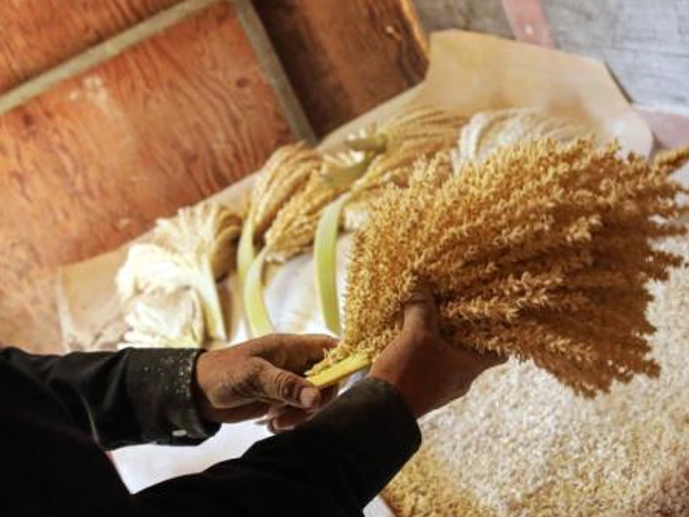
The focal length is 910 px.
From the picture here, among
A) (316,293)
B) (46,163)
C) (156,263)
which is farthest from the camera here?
(46,163)

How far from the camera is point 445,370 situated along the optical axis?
134cm

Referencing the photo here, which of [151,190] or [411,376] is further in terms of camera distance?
[151,190]

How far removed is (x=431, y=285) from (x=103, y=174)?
11.4 feet

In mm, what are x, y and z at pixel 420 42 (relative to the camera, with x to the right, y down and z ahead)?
(398, -1125, 4856)

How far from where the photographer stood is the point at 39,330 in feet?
15.7

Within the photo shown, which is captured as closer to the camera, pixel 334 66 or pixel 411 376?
pixel 411 376

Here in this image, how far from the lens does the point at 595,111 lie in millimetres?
3242

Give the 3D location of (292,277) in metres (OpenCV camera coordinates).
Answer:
(-0.17, 0.06, 2.97)

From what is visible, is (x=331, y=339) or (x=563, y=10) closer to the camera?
(x=331, y=339)

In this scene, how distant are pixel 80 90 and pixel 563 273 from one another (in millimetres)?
3541

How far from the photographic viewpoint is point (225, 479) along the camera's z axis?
1063 mm

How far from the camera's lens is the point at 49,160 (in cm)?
451

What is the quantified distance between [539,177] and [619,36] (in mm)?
1735

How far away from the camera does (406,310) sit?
1417mm

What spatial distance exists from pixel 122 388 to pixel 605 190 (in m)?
0.89

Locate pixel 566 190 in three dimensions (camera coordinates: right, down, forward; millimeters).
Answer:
(351, -107, 1453)

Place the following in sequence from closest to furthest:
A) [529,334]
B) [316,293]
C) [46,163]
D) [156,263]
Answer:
[529,334], [316,293], [156,263], [46,163]

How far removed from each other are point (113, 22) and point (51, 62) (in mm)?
348

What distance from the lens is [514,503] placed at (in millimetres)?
1762

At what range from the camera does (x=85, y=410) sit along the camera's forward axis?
5.39ft

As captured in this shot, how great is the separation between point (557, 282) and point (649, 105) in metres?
1.84

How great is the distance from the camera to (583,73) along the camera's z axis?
3.28 m
